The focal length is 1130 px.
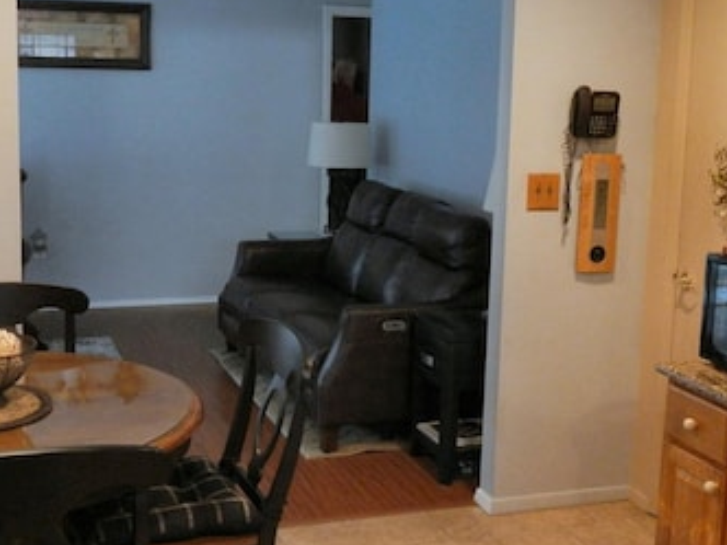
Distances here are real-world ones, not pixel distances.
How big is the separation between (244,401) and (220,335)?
3841 millimetres

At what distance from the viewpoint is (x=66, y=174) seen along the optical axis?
7435mm

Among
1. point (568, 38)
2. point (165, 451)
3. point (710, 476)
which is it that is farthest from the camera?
point (568, 38)

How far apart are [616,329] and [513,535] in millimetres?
853

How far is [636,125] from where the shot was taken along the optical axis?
4123mm

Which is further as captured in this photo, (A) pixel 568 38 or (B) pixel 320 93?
(B) pixel 320 93

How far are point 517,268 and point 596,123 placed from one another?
0.59 metres

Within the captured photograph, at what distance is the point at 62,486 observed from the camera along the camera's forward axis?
6.83 ft

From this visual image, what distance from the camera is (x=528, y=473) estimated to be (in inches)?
168

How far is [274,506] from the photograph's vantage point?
268 centimetres

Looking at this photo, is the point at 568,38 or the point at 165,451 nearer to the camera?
the point at 165,451

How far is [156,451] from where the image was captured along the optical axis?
2.12 m

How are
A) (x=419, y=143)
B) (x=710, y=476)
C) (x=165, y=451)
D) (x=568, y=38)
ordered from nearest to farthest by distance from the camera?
(x=165, y=451)
(x=710, y=476)
(x=568, y=38)
(x=419, y=143)

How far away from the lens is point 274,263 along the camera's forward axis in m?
6.54

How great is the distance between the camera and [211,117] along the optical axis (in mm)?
7662

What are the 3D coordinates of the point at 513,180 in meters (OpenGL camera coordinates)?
(0.53, 0.33, -4.02)

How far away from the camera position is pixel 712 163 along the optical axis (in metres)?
3.86

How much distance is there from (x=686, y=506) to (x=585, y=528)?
96 centimetres

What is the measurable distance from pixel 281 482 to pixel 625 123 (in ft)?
6.93

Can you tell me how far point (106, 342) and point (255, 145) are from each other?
189 centimetres

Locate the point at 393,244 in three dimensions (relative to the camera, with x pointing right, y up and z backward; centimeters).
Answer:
(15, 15, -587)

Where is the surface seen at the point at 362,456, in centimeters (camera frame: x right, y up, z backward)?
(0, -79, -488)
